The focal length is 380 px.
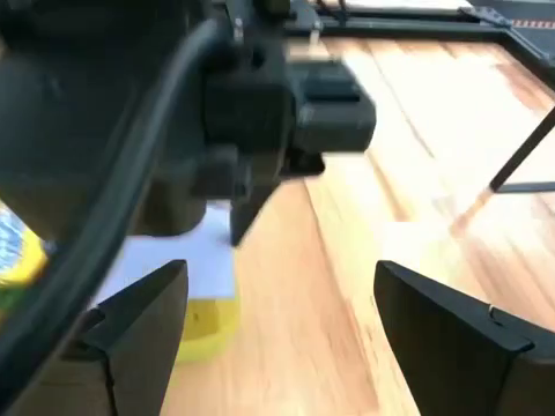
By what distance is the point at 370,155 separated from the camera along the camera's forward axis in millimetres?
387

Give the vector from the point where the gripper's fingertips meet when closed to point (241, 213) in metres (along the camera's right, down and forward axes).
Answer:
(-0.021, -0.017, 0.079)

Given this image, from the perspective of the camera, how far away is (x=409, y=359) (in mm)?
92

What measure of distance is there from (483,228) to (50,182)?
0.351 m

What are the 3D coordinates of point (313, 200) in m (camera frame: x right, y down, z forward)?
(0.031, -0.007, 0.335)

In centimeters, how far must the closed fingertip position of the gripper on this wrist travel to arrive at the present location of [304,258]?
18.6

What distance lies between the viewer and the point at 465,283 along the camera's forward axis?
11.84 inches

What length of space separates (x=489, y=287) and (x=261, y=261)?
0.586ft

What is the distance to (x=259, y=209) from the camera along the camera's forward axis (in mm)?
187

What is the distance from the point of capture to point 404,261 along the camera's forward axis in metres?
0.306

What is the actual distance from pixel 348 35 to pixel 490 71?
0.673ft

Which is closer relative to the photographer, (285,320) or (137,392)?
(137,392)

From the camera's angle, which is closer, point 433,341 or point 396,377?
point 433,341

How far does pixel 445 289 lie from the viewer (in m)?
0.089

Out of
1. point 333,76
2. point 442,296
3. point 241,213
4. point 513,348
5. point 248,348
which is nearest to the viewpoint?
point 513,348

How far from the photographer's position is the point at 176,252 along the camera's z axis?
20.9cm

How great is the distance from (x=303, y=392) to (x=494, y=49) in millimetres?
606

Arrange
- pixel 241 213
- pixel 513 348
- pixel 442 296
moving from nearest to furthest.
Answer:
1. pixel 513 348
2. pixel 442 296
3. pixel 241 213

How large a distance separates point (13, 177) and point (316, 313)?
0.716 feet

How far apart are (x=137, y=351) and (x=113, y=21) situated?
88 millimetres

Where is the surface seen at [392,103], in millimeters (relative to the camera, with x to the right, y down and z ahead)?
(135, -124, 456)

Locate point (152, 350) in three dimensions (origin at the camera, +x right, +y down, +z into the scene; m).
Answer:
(-0.026, 0.029, 0.075)

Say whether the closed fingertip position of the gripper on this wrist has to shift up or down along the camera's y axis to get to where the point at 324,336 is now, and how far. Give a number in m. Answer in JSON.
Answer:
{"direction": "down", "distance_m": 0.067}

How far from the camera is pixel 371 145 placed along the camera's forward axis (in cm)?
39.9

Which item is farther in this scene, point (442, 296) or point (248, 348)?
point (248, 348)

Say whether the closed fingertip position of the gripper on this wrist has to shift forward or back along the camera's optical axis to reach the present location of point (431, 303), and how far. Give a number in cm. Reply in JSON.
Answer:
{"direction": "back", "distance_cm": 2.7}

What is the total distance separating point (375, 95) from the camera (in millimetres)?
463
